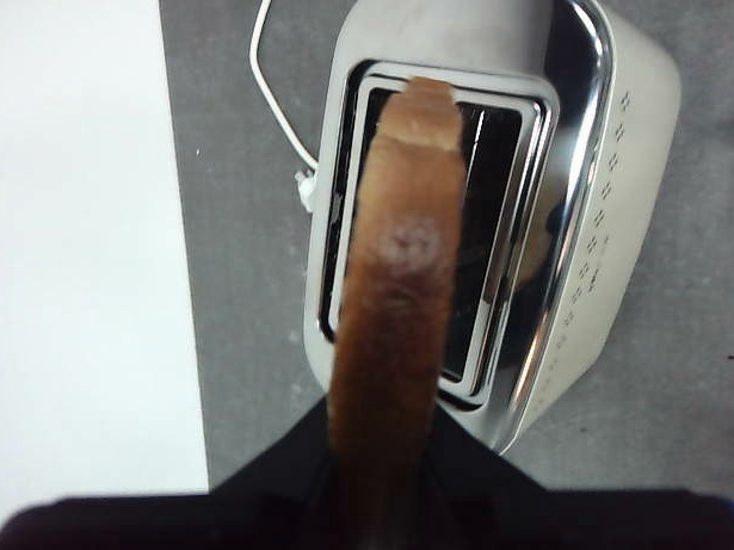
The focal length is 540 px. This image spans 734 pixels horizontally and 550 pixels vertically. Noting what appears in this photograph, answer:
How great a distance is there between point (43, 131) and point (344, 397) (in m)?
0.605

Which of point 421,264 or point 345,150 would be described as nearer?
point 421,264

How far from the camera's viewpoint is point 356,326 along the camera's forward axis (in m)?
0.081

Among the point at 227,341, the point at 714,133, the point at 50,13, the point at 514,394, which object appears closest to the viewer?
the point at 514,394

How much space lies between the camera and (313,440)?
9.4 centimetres

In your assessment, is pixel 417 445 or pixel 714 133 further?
pixel 714 133

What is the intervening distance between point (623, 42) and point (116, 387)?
64.6 cm

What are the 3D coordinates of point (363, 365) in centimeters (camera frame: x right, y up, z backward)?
(-0.1, -1.4, -8.2)

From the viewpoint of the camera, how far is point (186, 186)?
0.673 meters

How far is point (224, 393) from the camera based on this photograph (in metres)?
0.711

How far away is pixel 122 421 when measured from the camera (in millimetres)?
681

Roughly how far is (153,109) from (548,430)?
54.9 cm

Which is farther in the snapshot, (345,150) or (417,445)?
(345,150)

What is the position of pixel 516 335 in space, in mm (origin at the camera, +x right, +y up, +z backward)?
(70, -29, -254)

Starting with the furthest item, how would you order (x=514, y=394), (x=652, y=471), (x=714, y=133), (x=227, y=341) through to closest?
(x=227, y=341)
(x=652, y=471)
(x=714, y=133)
(x=514, y=394)

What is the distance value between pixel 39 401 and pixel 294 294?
1.004 ft

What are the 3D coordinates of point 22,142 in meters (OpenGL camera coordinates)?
(-0.346, 0.133, -0.552)

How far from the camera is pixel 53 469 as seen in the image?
2.070ft

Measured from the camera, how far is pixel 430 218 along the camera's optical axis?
0.078 m

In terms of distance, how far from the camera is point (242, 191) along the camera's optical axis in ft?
1.996

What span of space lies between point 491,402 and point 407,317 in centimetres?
20.7

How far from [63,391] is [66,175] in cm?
24.3

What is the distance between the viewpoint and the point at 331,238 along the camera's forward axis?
0.319 m
